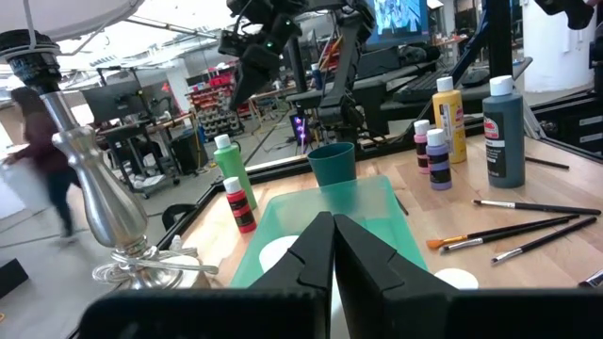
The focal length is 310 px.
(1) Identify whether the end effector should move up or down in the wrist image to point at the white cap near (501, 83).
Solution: up
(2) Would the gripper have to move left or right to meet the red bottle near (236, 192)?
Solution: left
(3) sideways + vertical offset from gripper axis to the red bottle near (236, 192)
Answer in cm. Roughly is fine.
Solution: left 13 cm / down 16 cm
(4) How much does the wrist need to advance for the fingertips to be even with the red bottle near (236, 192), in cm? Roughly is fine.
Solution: 39 cm
